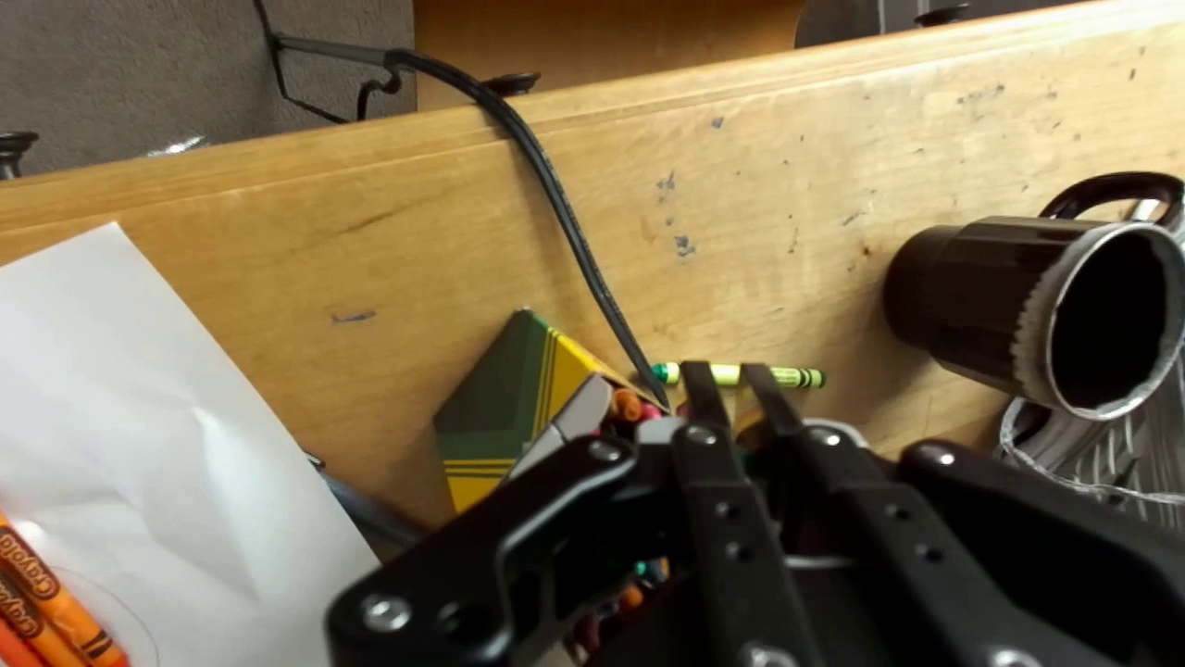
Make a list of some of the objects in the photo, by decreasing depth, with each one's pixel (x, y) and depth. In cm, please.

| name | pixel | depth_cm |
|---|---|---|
| metal wire basket | [1134, 462] | 30.0 |
| dark brown mug | [1086, 320] | 28.7 |
| orange crayon | [39, 584] | 21.5 |
| orange crayon | [17, 610] | 21.4 |
| white paper sheet | [137, 459] | 21.4 |

